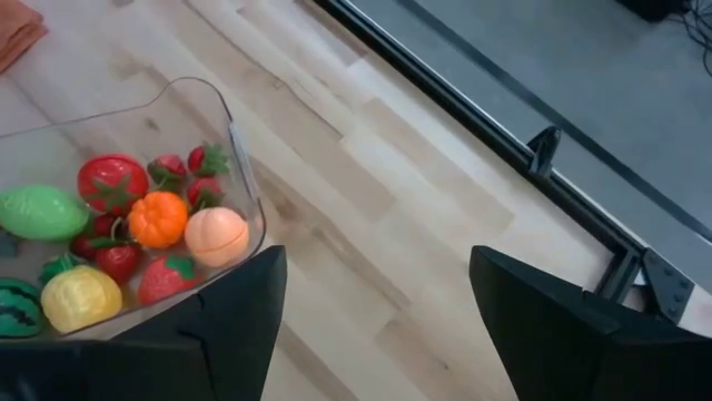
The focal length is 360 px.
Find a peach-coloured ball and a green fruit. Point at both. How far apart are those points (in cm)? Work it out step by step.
Peach-coloured ball: at (216, 234), depth ≈ 31.1 cm
Green fruit: at (42, 215), depth ≈ 30.0 cm
Difference in the image plane ≈ 14.3 cm
Depth difference = 31.1 − 30.0 = 1.1 cm
Straight-line distance = √(difference in the image plane² + depth difference²) = √(14.3² + 1.1²) = 14.3 cm
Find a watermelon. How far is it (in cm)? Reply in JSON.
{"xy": [20, 310], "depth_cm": 26.7}
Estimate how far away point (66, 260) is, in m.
0.301
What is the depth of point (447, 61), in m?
1.713
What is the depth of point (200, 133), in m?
0.399
